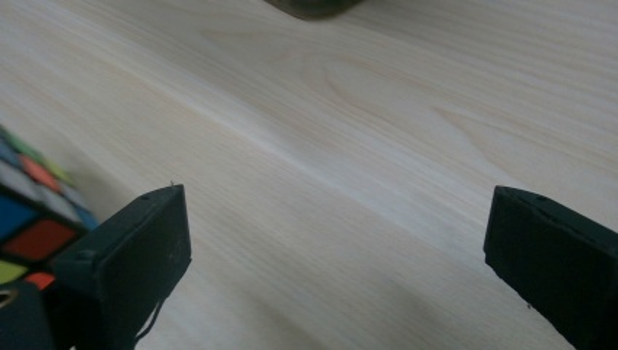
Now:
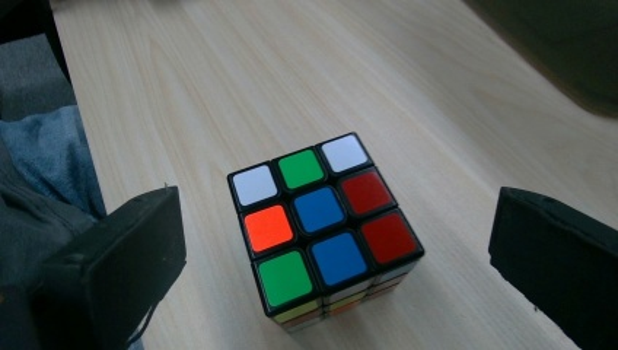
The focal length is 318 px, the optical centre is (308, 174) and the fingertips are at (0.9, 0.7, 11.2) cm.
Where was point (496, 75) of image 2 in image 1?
[223, 12]
